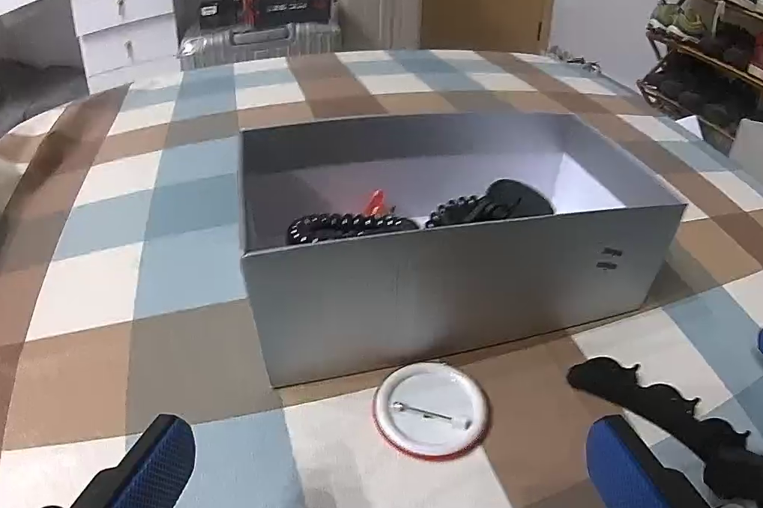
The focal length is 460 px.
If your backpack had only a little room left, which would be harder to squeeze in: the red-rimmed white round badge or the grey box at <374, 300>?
the grey box
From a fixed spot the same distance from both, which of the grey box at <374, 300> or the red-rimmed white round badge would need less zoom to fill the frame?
the grey box
